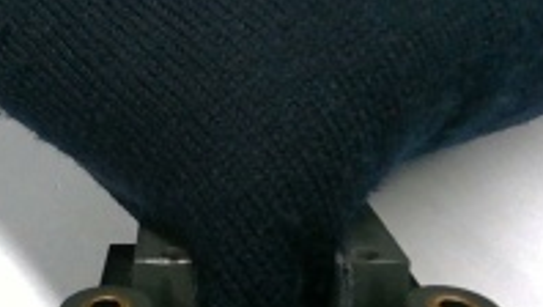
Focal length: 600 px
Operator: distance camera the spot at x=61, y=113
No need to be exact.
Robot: 8 cm.
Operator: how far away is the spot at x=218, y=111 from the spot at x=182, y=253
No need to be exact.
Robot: Close to 2 cm.
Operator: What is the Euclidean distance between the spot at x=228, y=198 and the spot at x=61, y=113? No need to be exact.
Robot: Close to 3 cm.
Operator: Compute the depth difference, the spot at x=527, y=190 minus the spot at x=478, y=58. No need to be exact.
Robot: Estimated 6 cm.
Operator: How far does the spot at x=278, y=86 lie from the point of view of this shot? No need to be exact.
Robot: I'd estimate 8 cm.
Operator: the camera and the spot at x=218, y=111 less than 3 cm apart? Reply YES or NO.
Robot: NO
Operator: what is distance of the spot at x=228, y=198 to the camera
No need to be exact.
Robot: Maybe 8 cm.
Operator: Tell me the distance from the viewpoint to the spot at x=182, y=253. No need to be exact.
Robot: The depth is 8 cm.
